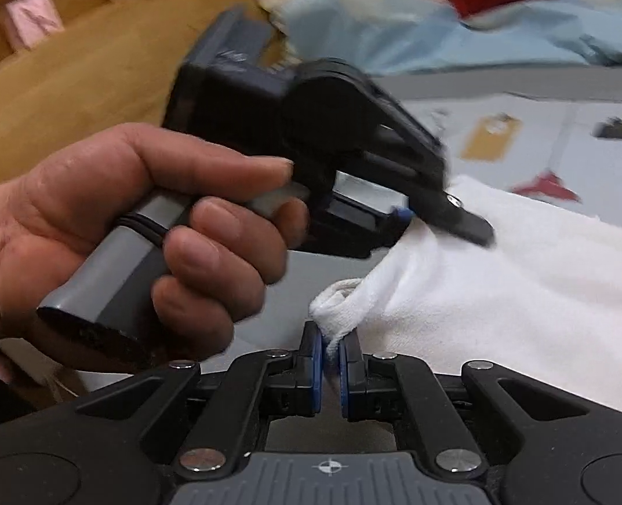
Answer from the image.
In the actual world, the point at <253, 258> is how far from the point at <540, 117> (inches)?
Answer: 20 inches.
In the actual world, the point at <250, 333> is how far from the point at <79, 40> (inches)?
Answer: 35 inches.
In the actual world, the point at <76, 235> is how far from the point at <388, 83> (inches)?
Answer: 31 inches.
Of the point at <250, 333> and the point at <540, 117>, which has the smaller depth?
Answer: The point at <250, 333>.
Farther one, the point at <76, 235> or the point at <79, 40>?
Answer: The point at <79, 40>.
